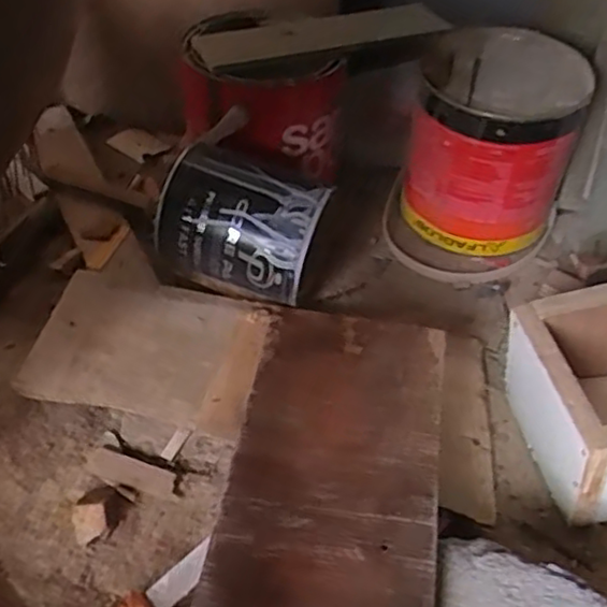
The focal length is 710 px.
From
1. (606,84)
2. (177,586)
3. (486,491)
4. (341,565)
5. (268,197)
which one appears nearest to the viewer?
(341,565)

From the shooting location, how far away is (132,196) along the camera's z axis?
68.5 centimetres

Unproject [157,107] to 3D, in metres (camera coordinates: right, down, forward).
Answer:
(-0.161, -0.216, 0.786)

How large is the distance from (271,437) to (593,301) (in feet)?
0.80

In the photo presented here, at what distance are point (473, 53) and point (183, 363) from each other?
15.26 inches

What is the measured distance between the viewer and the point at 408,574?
368 millimetres

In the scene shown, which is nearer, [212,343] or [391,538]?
[391,538]

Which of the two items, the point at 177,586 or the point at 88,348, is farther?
the point at 88,348

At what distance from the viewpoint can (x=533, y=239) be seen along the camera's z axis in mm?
691

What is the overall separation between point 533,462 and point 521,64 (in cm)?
36.1

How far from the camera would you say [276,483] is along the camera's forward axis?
16.04 inches

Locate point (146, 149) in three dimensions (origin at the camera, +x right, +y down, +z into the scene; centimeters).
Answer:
(-17.4, -17.0, 79.0)

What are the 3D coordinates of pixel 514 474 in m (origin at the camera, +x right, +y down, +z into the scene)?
(0.154, 0.125, 0.521)

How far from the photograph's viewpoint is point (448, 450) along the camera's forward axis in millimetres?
517

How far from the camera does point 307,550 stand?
0.38 m

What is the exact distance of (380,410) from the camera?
446mm

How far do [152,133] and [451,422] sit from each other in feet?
1.57

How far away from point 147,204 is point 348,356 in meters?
0.30

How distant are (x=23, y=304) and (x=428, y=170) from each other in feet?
1.23

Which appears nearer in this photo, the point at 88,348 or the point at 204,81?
the point at 88,348

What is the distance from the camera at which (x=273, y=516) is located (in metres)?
0.39

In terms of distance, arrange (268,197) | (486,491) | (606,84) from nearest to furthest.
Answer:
(486,491) → (268,197) → (606,84)

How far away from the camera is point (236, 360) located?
54.9 cm
